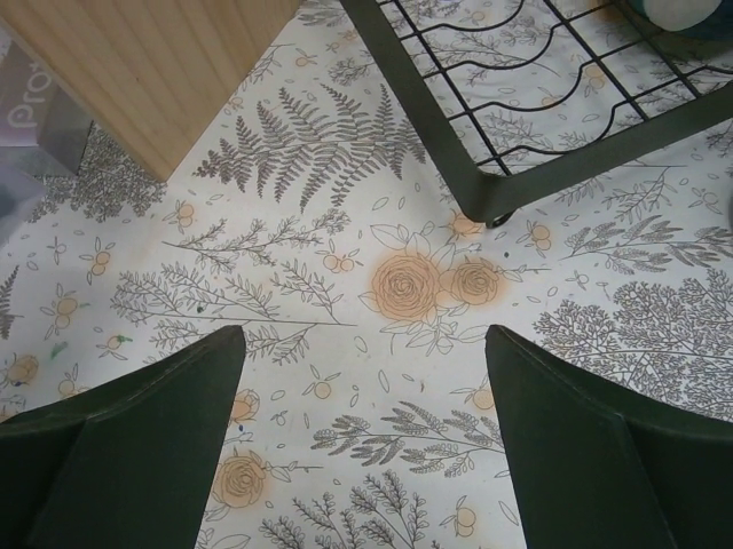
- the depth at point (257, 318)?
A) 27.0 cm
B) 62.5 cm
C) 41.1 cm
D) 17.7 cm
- A
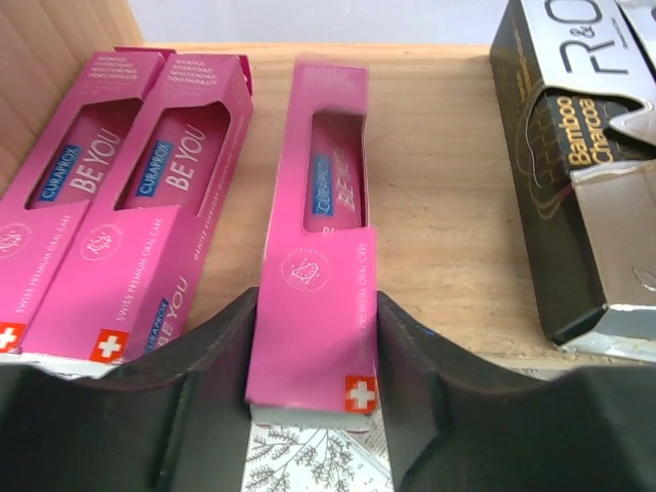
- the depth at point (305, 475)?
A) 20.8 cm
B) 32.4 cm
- B
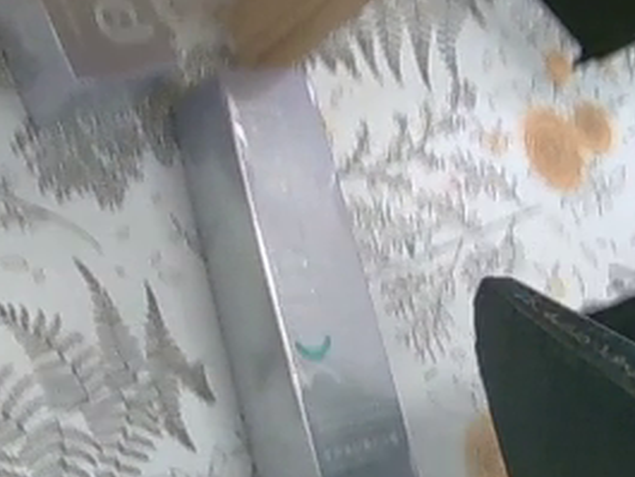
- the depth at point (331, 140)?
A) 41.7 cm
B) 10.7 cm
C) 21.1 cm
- A
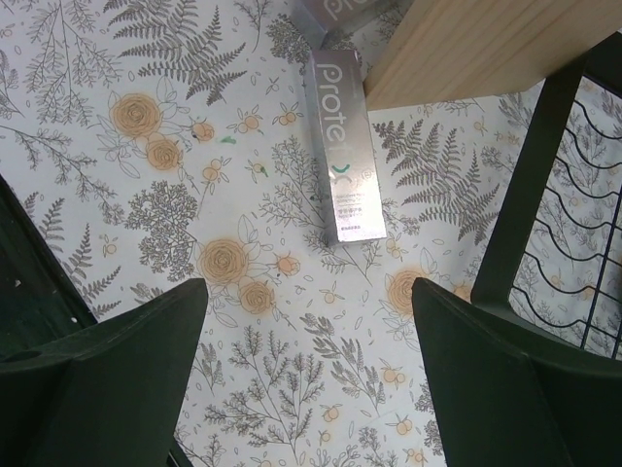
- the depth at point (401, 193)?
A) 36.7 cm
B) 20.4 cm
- A
